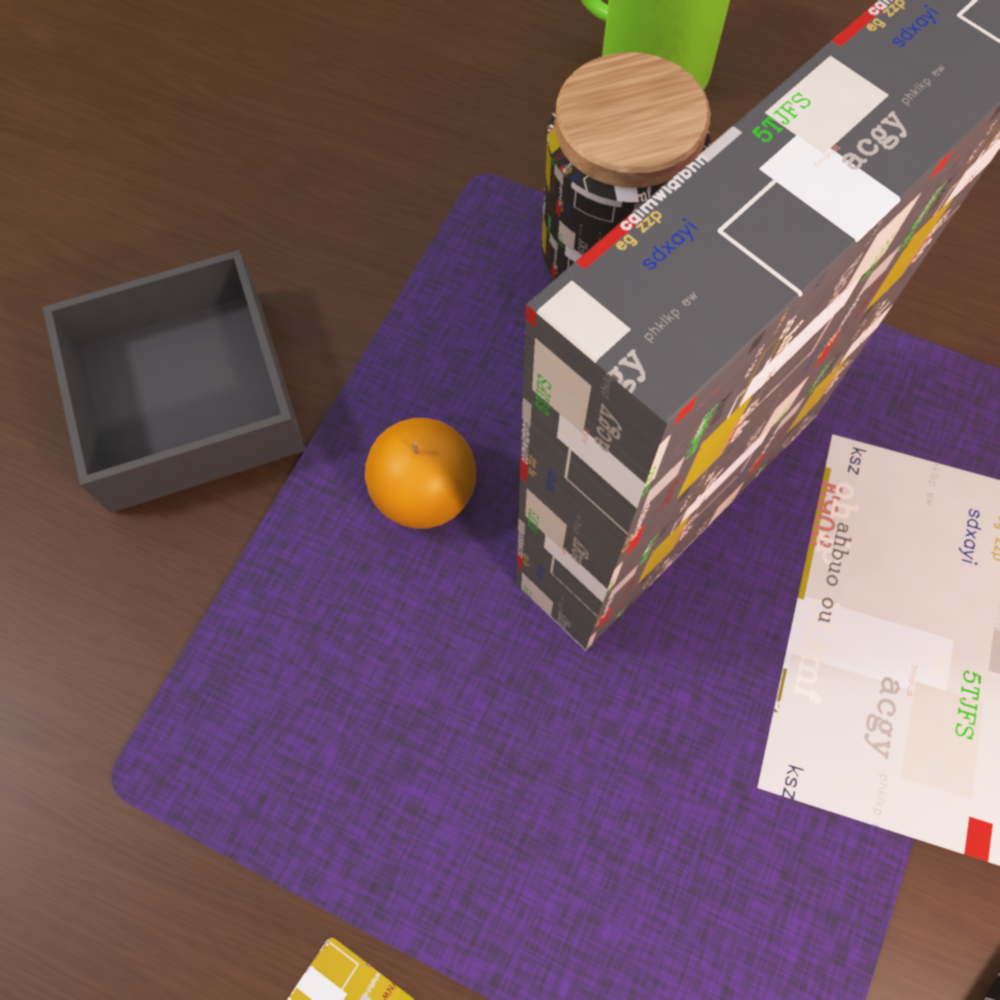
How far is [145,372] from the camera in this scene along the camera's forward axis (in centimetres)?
57.6

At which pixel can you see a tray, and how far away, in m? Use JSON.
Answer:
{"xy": [170, 382], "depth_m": 0.573}

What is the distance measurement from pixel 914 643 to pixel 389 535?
0.294 meters

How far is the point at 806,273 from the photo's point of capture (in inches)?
10.63

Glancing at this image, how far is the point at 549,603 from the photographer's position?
0.501m

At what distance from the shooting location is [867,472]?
0.553 meters

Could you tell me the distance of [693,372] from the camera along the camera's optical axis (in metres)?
0.259

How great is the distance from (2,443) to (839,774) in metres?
0.508

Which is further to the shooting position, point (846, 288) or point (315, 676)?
point (315, 676)

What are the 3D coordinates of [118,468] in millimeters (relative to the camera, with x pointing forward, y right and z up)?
(510, -205, 17)

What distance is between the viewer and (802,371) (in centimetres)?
38.2

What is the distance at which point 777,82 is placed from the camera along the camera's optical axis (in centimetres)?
66.3

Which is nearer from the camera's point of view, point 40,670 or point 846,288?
point 846,288

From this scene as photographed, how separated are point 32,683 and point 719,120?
0.556 metres

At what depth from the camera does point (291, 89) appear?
663 millimetres

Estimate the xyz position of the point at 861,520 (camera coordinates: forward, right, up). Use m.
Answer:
(0.542, 0.206, -0.012)

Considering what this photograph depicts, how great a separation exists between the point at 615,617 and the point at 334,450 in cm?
19.0
